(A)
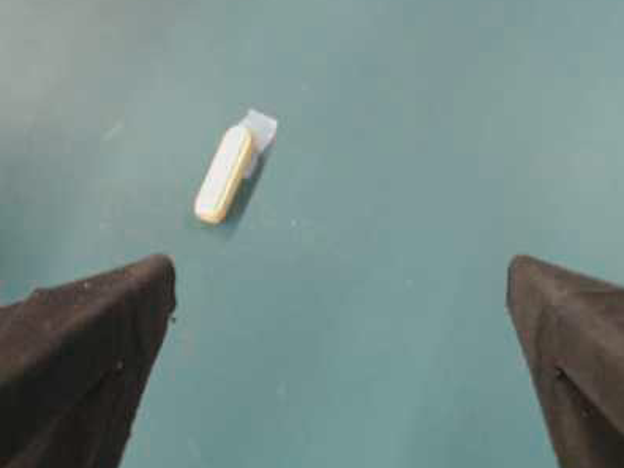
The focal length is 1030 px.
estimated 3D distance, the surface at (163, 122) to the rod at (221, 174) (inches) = 1.0
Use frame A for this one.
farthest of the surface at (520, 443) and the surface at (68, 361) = surface at (520, 443)
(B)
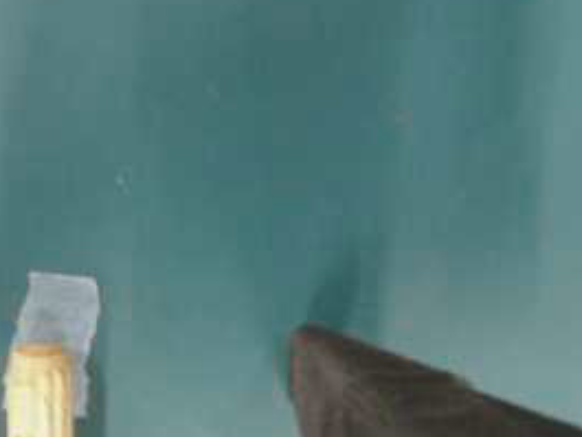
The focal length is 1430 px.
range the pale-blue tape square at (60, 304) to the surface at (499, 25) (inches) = 2.5
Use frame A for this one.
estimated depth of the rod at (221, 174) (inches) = 10.3
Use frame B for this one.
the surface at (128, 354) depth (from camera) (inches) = 7.2
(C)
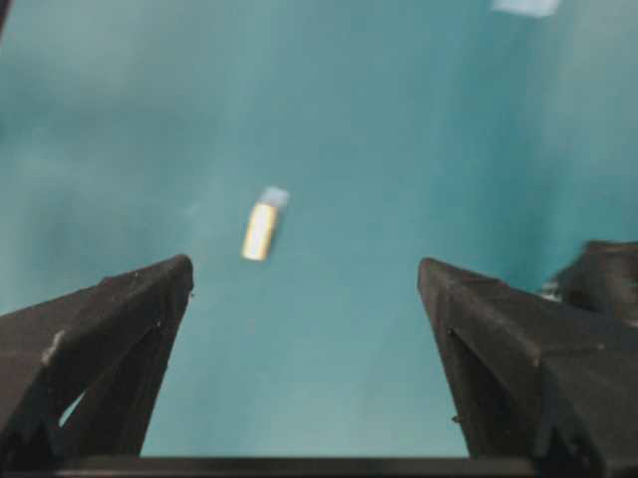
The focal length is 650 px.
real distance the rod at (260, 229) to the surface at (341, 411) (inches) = 3.8
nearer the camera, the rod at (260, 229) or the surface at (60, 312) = surface at (60, 312)
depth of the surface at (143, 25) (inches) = 11.5
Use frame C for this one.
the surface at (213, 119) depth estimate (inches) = 11.7
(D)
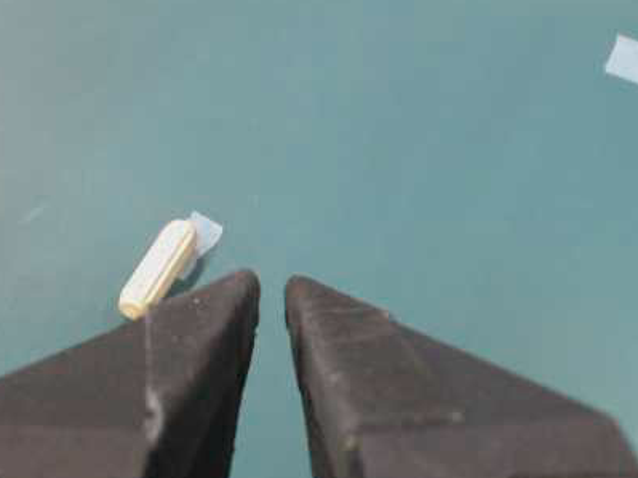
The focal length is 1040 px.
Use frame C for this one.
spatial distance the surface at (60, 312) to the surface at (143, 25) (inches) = 8.5
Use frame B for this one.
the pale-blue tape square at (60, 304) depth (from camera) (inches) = 7.1
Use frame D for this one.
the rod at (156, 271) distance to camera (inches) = 8.8
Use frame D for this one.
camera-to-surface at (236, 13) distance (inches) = 11.2
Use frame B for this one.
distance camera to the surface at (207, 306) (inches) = 7.1
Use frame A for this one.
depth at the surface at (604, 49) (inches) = 11.2
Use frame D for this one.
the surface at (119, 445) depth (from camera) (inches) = 3.6
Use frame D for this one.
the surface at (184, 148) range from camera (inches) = 10.0
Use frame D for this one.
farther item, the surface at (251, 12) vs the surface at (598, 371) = surface at (251, 12)
